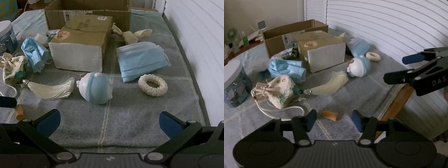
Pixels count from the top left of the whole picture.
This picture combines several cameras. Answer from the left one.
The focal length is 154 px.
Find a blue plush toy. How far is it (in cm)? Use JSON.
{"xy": [96, 88], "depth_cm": 20.0}
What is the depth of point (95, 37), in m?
0.253
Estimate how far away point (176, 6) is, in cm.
41.1
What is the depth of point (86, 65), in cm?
26.5
